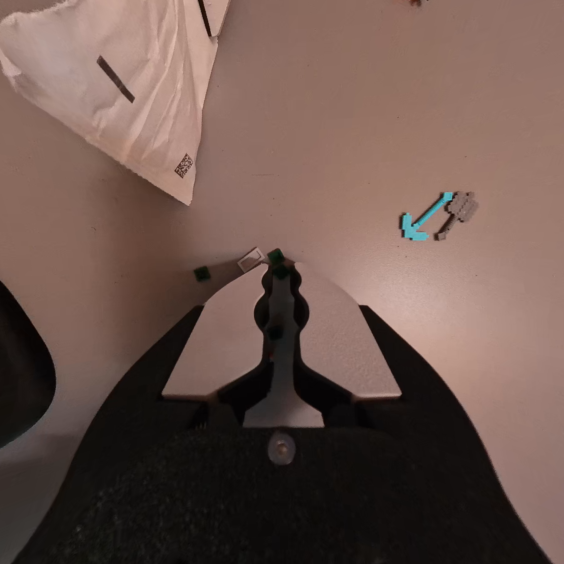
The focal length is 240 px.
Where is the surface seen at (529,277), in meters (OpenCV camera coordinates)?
(0.149, -0.003, 0.143)

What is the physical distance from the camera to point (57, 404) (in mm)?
159

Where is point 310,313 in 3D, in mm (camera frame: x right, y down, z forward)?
(11, 12, 91)

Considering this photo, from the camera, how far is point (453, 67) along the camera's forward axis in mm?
133

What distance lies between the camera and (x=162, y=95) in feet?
0.29

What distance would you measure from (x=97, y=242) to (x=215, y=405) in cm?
14.3

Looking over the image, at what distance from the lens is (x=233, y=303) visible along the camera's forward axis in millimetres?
96

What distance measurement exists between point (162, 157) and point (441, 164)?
15.1 cm

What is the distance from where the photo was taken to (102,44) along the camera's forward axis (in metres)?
0.06

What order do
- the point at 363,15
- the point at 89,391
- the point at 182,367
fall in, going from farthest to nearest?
the point at 89,391
the point at 363,15
the point at 182,367

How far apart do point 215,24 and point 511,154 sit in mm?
176

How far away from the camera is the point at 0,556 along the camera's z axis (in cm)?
17.2

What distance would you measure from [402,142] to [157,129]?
129 mm

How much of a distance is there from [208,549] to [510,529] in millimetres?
53

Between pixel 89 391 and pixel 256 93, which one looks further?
pixel 89 391

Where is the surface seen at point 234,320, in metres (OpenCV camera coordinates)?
(-0.018, 0.014, 0.088)

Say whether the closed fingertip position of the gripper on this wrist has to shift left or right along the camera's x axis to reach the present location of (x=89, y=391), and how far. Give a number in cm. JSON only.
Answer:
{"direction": "left", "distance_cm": 12.9}

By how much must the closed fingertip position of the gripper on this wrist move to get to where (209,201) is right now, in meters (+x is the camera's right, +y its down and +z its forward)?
(-0.045, -0.040, 0.000)

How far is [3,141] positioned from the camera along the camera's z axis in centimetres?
14.3

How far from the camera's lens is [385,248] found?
144mm

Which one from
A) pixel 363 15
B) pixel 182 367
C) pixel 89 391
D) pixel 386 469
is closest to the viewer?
pixel 386 469

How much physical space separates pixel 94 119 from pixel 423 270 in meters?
0.17

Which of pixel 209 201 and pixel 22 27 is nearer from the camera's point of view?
pixel 22 27

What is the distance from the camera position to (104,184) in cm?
14.5

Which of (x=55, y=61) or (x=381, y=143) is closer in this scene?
(x=55, y=61)

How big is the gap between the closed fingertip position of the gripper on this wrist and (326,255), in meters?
0.03

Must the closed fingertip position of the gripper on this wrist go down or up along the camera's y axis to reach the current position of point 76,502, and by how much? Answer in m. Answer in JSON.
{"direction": "down", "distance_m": 0.051}
